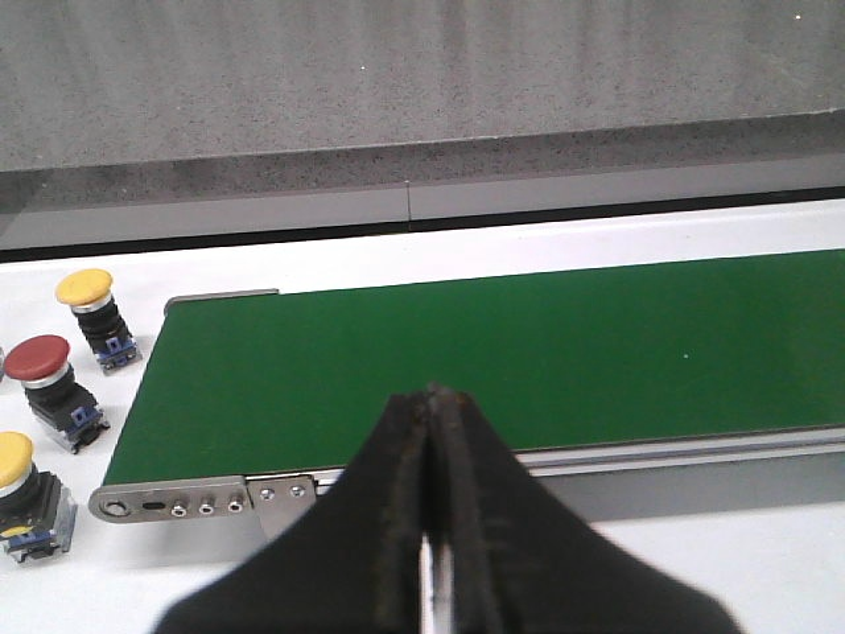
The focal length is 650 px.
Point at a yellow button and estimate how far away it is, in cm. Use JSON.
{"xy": [83, 287], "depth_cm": 46.3}
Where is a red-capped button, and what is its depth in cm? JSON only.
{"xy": [40, 357], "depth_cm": 40.4}
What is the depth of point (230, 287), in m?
0.57
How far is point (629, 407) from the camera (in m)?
0.36
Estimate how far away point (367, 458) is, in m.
0.09
